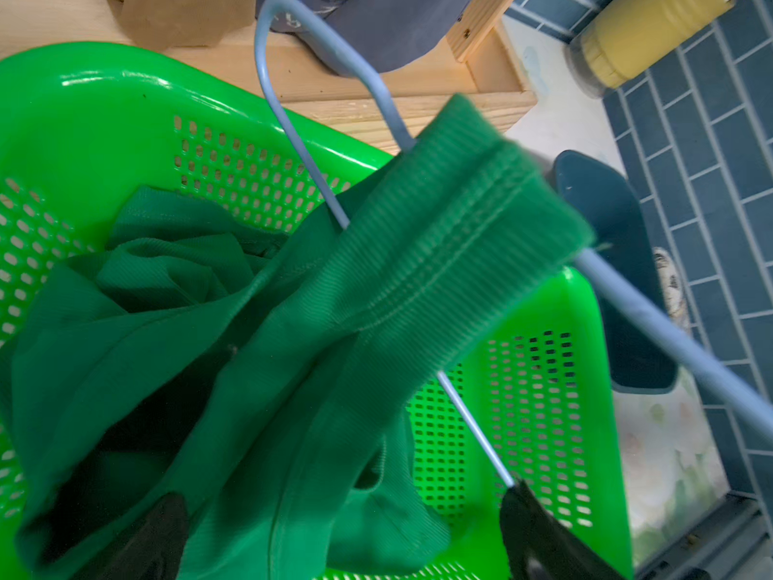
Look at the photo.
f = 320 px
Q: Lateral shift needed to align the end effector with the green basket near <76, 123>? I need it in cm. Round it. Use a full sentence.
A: Relative to the jaws, the side-to-side position of the green basket near <76, 123> is 12 cm left.
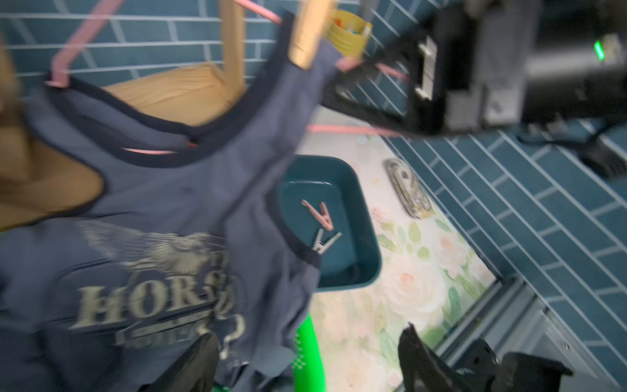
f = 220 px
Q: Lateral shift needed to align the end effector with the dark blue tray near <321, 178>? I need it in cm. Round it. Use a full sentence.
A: Relative to the jaws, the side-to-side position of the dark blue tray near <321, 178> is 3 cm right.
